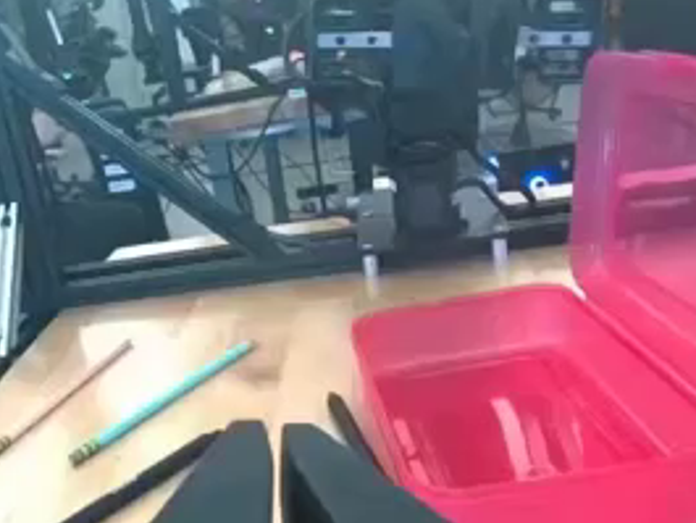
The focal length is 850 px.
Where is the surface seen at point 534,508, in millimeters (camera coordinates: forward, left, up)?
(364, -76, -103)

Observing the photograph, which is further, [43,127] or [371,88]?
[43,127]

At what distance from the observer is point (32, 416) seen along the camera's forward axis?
559 mm

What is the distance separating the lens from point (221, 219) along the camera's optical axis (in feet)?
2.443

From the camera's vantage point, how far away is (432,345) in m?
0.556

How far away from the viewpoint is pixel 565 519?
36.7cm

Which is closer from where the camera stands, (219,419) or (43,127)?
(219,419)

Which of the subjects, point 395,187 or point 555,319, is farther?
point 395,187

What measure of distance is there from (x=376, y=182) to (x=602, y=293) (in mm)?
249

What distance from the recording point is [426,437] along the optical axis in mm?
474

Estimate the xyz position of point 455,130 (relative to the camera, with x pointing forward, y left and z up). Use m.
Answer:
(0.693, -0.080, 0.101)

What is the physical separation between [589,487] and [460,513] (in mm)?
53

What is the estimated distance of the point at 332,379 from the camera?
558mm

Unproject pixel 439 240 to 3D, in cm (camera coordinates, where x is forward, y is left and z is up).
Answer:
(74.6, -7.4, 1.7)

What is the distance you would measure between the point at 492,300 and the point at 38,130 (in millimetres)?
435

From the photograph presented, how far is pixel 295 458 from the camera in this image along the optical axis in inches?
3.58

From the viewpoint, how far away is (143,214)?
2.790 ft

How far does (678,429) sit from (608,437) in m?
0.042

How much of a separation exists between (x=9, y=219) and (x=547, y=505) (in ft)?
1.800

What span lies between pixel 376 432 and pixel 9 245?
410 millimetres

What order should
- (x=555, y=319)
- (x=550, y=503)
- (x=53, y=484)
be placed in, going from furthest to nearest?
(x=555, y=319), (x=53, y=484), (x=550, y=503)

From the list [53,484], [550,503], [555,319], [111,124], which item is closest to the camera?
[550,503]

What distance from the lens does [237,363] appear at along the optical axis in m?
0.599
